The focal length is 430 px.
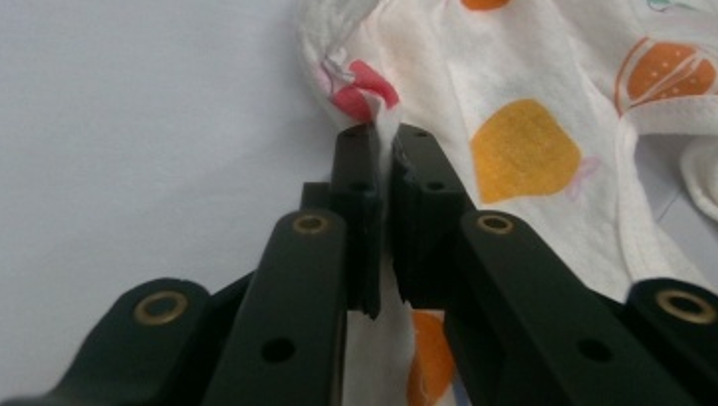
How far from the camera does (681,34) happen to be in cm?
12.5

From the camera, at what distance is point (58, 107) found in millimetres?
93

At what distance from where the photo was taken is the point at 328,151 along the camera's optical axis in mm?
107

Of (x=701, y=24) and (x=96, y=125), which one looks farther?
(x=701, y=24)

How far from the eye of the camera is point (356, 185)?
87mm

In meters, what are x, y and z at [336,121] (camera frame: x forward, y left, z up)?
(0.106, 0.006, 0.020)

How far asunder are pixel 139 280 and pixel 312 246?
4.2 cm

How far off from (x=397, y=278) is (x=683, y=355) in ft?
0.165

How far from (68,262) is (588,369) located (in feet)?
0.305

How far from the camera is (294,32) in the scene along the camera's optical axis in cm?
11.5

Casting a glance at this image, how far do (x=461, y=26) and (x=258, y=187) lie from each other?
72mm

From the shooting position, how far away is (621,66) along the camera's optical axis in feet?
0.404

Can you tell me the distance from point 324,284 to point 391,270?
0.034 m

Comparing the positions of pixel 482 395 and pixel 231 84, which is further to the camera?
pixel 231 84

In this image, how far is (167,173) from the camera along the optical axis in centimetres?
9.7

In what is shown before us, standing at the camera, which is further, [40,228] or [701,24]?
[701,24]

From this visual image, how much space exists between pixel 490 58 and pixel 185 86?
0.084 metres

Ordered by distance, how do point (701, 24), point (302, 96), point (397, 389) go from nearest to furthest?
point (397, 389) < point (302, 96) < point (701, 24)

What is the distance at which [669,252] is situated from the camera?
0.393 feet

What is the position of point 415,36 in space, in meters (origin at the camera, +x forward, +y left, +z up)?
(0.107, -0.014, 0.041)

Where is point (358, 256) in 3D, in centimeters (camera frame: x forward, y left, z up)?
(8.7, 0.0, -1.1)

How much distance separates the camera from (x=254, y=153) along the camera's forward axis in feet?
0.343

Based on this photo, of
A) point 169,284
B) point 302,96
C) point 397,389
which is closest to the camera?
point 169,284
